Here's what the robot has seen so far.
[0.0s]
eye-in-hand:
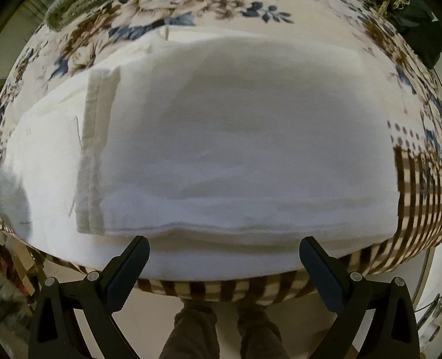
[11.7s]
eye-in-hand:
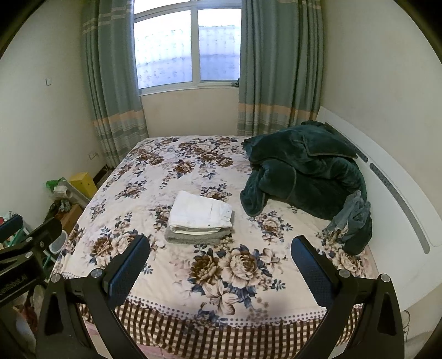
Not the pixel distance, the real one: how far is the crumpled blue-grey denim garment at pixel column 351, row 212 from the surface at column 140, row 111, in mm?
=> About 2210 mm apart.
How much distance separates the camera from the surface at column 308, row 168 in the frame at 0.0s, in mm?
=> About 141 mm from the camera.
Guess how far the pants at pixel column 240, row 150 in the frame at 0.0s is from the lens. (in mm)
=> 147 mm from the camera.
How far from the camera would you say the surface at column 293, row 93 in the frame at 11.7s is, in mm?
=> Looks like 1441 mm.
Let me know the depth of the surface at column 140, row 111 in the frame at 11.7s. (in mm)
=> Close to 1701 mm.
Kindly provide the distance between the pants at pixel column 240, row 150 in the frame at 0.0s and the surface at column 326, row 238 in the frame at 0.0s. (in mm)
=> The distance is about 109 mm.
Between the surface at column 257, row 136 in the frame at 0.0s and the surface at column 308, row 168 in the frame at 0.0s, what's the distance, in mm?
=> roughly 53 mm
